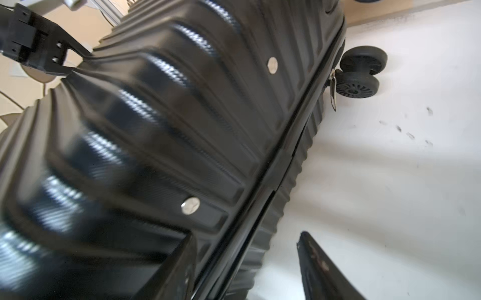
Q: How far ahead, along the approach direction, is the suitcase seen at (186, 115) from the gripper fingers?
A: About 0.020 meters.
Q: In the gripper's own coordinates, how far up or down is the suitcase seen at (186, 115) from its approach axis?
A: Up by 0.064 meters.
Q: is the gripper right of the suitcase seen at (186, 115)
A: Yep.
